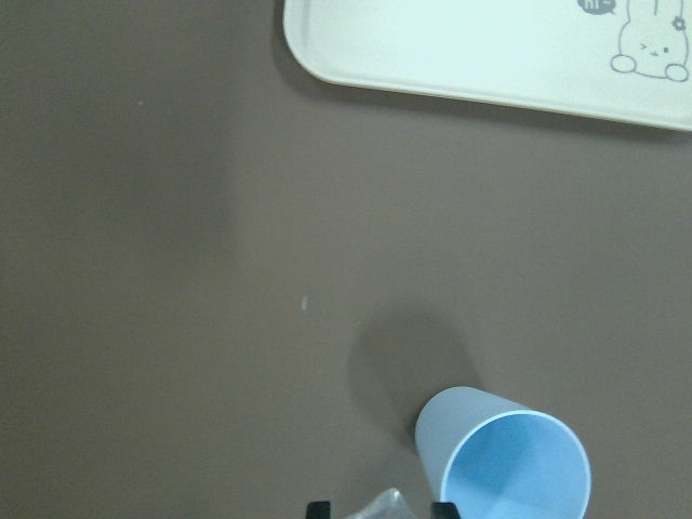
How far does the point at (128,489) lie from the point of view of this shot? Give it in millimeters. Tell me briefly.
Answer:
291 millimetres or so.
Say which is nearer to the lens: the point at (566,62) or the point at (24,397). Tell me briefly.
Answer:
The closer one is the point at (24,397).
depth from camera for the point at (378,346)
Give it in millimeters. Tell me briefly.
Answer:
Roughly 312 millimetres from the viewpoint.
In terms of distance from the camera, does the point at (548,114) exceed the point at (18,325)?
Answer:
yes
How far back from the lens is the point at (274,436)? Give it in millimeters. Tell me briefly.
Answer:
About 303 millimetres from the camera.
